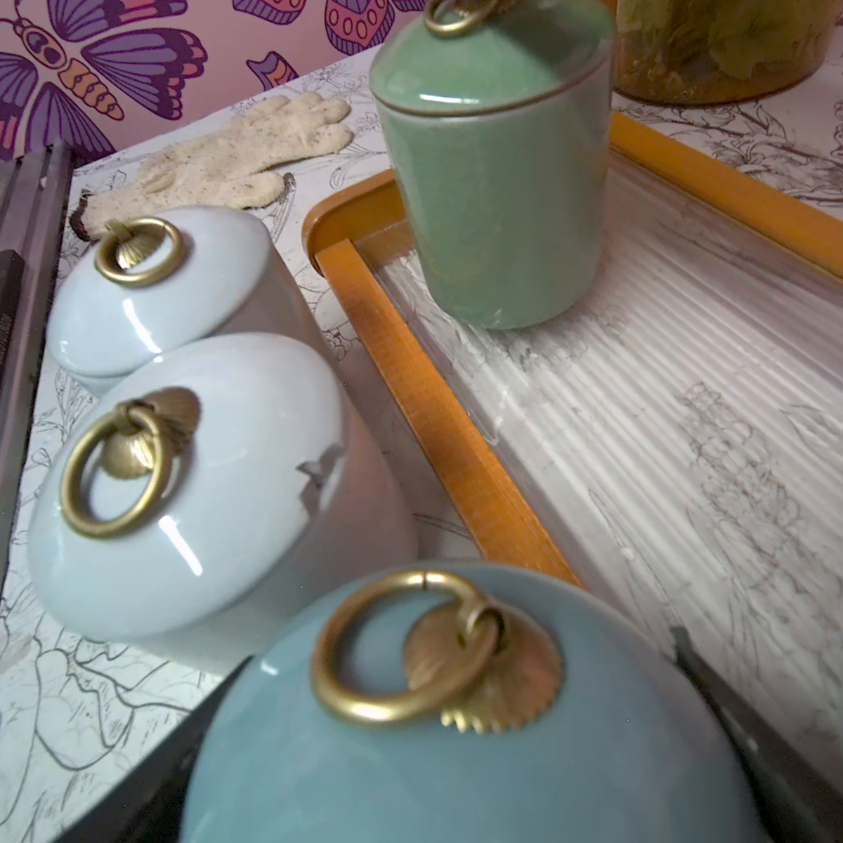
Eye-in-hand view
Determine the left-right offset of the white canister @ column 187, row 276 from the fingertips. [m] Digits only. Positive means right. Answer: -0.084
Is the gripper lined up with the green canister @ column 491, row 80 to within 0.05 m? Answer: No
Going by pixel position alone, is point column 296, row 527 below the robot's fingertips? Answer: No
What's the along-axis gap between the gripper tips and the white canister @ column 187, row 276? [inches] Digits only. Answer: 3.1
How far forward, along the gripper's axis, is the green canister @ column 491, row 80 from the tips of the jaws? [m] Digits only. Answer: 0.096
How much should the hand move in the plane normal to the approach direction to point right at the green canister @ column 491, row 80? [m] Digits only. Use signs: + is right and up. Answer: 0.005, 0.107
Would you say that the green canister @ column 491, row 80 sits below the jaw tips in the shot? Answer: No
